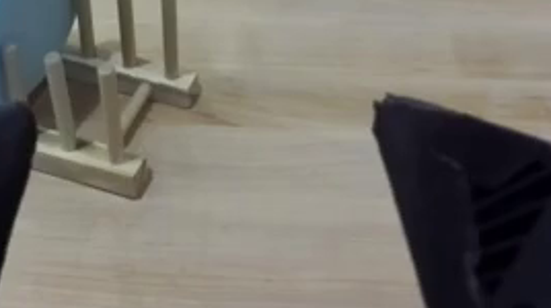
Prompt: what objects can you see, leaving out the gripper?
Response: A wooden rack with upright pegs and part of a smooth light blue object, on a light wood-grain surface.

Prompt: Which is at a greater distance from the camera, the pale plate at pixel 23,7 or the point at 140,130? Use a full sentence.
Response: Seen from the camera, of the pale plate at pixel 23,7 and the point at 140,130 the further one is the point at 140,130.

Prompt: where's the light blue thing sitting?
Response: in the wooden peg rack

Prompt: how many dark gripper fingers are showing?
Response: two, one on each side

